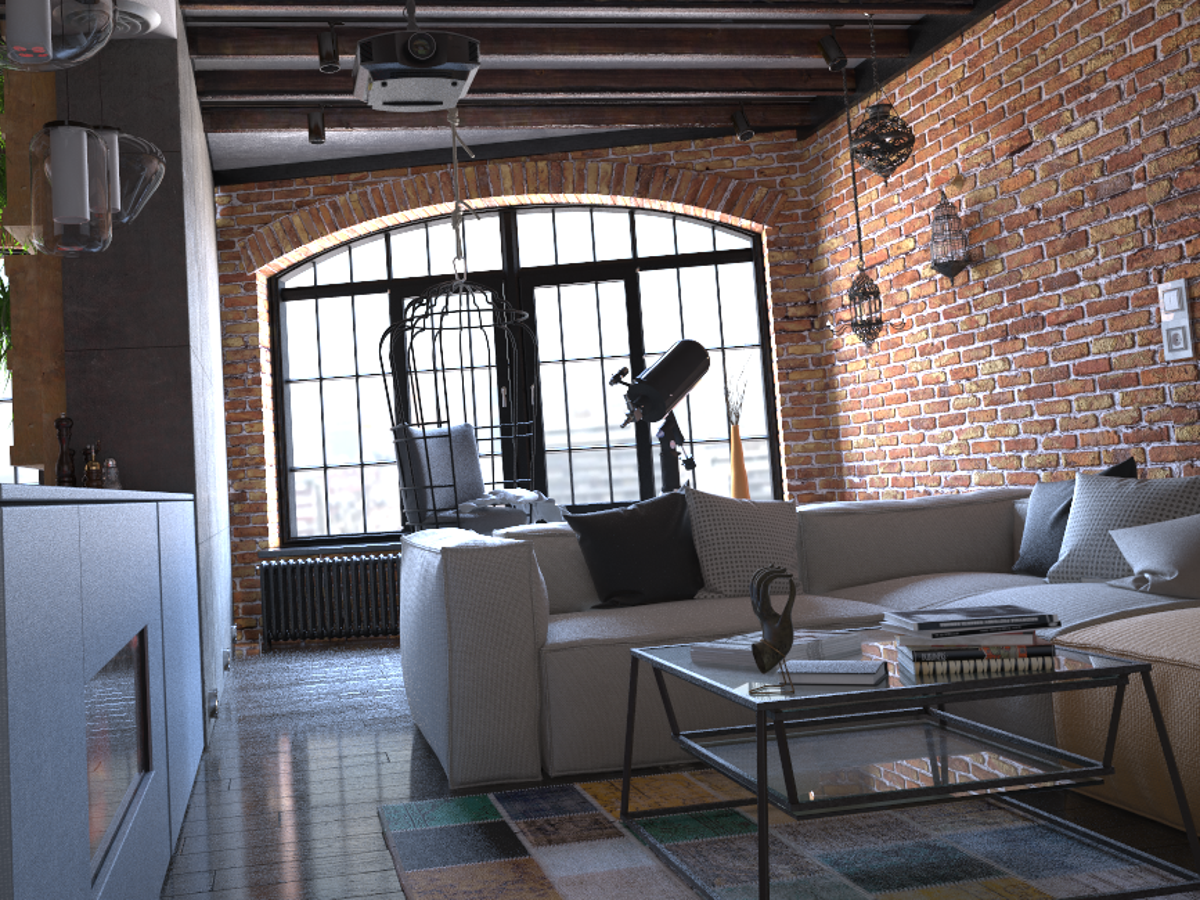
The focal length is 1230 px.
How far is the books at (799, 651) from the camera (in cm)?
263.6
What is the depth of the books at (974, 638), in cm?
238.3
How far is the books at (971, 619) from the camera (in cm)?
236.6
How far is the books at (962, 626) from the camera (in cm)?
236.5
